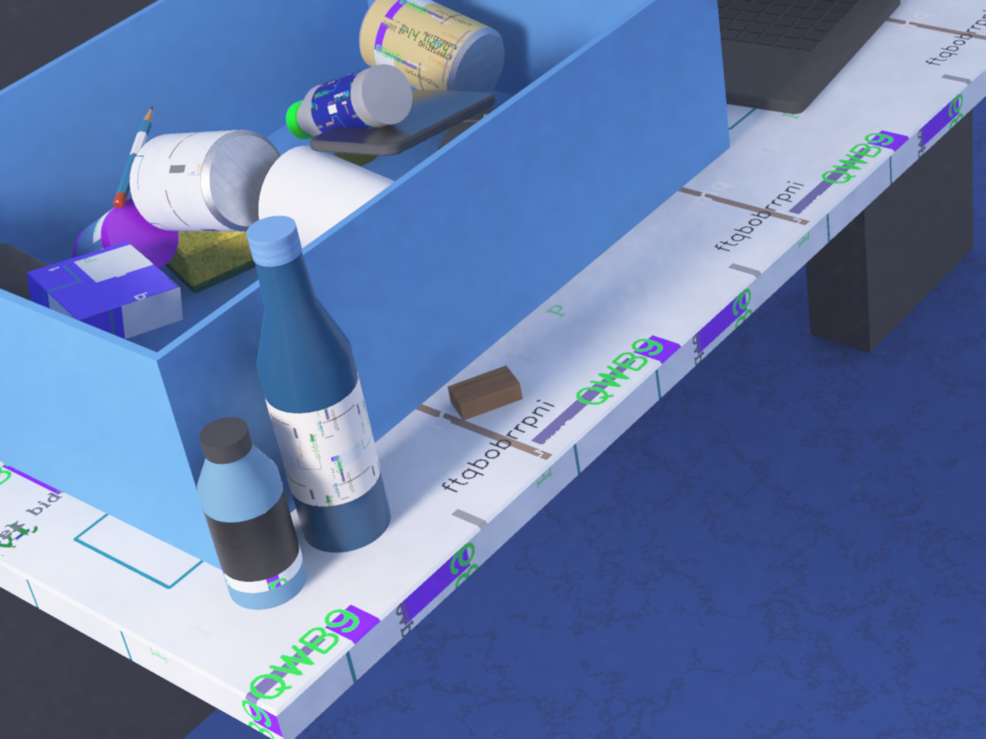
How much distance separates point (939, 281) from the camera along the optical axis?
2905mm

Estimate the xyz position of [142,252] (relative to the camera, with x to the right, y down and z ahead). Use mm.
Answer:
(-268, -89, 1449)

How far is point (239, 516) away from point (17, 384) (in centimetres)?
22.6

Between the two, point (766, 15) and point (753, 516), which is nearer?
point (766, 15)

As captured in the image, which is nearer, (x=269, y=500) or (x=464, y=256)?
(x=269, y=500)

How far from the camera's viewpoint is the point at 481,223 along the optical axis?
135.1 cm

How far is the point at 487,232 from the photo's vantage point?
136.0 centimetres

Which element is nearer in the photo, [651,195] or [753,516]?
[651,195]

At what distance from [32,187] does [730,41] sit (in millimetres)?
633

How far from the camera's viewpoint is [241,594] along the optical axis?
1199mm

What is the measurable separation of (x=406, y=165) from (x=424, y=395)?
1.126ft

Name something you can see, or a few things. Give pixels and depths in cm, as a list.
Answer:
- can [202,180]: 135.8 cm
- pencil [136,148]: 147.4 cm

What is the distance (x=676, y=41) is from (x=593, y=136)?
0.117m

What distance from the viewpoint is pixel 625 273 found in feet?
4.770

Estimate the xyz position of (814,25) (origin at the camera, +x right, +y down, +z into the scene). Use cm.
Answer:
(29.1, -31.1, 171.4)

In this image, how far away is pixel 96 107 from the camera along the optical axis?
5.111 feet

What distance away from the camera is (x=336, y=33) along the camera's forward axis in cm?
175.1

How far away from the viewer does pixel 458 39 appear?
1.592 m
